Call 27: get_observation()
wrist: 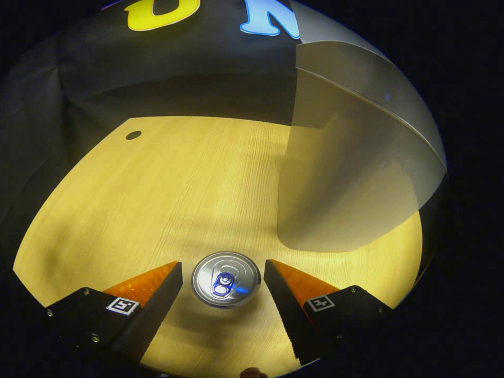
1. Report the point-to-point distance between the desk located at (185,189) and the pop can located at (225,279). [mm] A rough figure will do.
213 mm
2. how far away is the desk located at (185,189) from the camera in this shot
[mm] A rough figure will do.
285 mm
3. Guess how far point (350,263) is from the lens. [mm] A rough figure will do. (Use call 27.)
229 mm
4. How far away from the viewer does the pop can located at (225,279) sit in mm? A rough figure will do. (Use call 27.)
115 mm
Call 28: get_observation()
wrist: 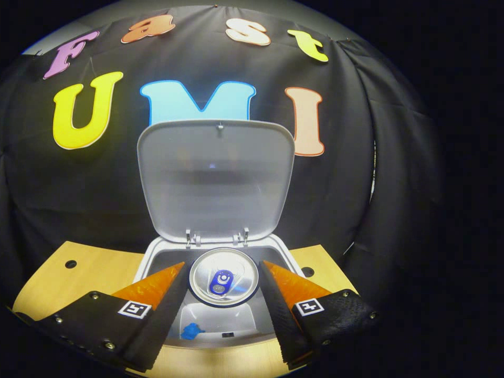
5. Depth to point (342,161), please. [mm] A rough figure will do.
566 mm
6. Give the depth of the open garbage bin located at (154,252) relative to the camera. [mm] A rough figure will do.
186 mm
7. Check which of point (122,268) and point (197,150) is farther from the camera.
point (122,268)
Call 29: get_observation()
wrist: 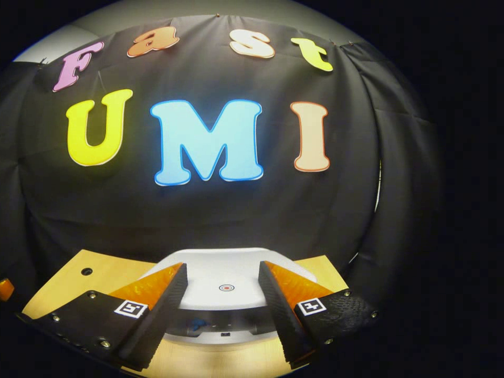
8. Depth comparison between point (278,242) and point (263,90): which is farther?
point (278,242)
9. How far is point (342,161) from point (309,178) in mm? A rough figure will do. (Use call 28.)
171 mm
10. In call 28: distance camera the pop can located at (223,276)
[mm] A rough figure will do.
107 mm
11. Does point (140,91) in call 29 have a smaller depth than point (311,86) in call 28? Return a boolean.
true
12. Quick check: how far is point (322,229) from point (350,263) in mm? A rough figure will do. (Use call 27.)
150 mm
